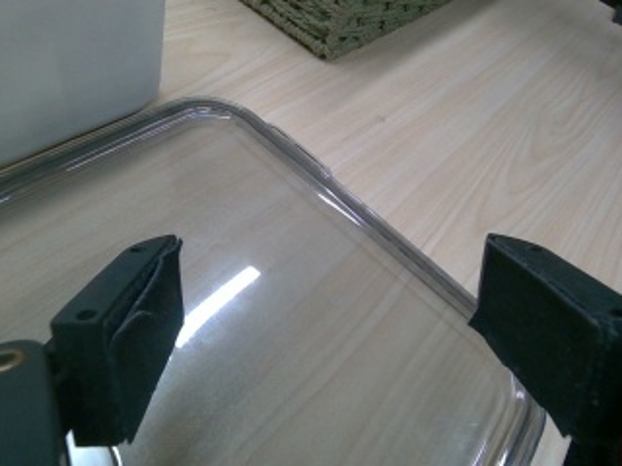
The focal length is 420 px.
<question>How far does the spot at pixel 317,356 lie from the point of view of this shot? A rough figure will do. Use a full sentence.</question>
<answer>The estimated depth of the spot at pixel 317,356 from the camera is 15 cm.</answer>
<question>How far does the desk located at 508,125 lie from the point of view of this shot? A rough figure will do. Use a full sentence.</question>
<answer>The estimated depth of the desk located at 508,125 from the camera is 27 cm.</answer>
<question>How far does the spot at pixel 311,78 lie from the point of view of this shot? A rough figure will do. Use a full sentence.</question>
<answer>The estimated depth of the spot at pixel 311,78 from the camera is 24 cm.</answer>
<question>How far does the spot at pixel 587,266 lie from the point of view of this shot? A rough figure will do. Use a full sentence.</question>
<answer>The estimated depth of the spot at pixel 587,266 from the camera is 22 cm.</answer>
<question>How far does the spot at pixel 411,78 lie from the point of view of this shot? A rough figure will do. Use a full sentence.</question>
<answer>The estimated depth of the spot at pixel 411,78 from the camera is 27 cm.</answer>
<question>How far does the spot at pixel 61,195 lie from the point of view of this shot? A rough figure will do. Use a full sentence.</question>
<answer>The estimated depth of the spot at pixel 61,195 from the camera is 16 cm.</answer>
